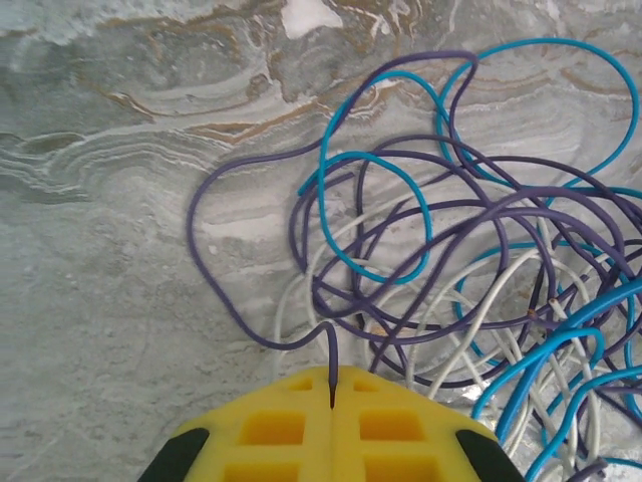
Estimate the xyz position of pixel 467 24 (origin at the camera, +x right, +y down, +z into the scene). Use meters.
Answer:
(0.055, -0.084, 0.152)

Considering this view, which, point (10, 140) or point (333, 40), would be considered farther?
point (333, 40)

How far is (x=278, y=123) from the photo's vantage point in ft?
0.430

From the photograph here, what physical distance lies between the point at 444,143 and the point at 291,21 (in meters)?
0.069

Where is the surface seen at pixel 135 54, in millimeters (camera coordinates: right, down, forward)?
(-61, -60, 125)

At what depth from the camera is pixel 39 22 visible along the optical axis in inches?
4.72

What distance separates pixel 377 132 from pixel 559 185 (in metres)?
0.075

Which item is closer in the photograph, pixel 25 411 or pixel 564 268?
pixel 25 411

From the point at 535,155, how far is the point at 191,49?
0.130m

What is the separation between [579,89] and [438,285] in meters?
0.103

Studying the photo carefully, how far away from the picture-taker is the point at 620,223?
0.154 metres

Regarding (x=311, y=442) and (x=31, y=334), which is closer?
(x=311, y=442)

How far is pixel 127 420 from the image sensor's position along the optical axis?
11.1 cm

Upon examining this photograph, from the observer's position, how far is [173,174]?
122mm

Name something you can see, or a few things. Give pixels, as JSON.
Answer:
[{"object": "thin purple wire", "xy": [216, 289]}]

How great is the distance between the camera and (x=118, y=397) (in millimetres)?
111

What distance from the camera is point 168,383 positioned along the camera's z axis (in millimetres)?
114

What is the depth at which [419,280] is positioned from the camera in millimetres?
134
